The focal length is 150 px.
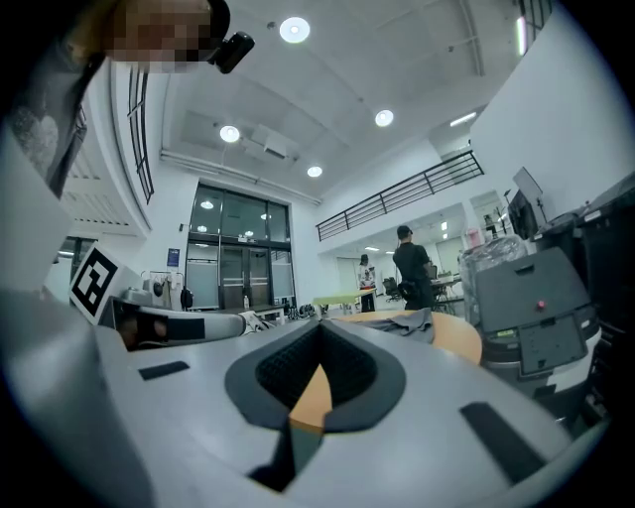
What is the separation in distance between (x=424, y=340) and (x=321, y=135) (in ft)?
19.377

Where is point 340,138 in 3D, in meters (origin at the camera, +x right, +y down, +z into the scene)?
(0.731, -3.878, 4.570)

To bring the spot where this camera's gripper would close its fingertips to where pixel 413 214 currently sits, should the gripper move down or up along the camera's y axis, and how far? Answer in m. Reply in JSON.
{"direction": "up", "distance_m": 0.991}

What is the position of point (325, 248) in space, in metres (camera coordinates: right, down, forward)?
(0.243, 0.012, 6.154)

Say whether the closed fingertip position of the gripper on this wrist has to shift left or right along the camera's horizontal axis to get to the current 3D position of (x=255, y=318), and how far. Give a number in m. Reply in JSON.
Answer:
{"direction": "left", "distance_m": 0.636}

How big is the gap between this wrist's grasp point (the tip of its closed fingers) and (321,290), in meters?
6.159

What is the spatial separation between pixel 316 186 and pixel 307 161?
1.234 meters

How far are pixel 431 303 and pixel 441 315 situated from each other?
3.575ft

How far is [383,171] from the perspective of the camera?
4.645 meters

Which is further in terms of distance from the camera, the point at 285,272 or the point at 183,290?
the point at 285,272

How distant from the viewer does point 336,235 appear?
5785 millimetres

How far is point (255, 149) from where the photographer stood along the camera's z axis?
3945 mm

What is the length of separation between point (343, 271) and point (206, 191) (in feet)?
21.639

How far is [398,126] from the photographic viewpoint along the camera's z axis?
3.727 m

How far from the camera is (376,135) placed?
13.989 ft

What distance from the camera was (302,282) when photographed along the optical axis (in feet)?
18.009

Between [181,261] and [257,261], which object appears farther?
[257,261]

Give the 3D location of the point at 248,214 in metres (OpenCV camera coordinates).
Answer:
(-2.597, -1.215, 5.070)

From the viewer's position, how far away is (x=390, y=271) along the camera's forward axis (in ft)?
25.058

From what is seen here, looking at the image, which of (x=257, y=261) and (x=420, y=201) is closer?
(x=420, y=201)

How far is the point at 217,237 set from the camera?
405.5cm

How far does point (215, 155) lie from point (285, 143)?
248.8 centimetres

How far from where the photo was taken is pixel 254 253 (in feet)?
15.692

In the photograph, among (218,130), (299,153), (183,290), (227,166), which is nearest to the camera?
(183,290)

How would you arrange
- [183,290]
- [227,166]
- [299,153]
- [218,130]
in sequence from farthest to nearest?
[299,153] > [227,166] > [218,130] > [183,290]

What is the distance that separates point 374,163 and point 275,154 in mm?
3483

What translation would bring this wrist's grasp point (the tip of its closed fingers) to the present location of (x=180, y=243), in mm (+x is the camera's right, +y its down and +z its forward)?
(-3649, -174, 2963)
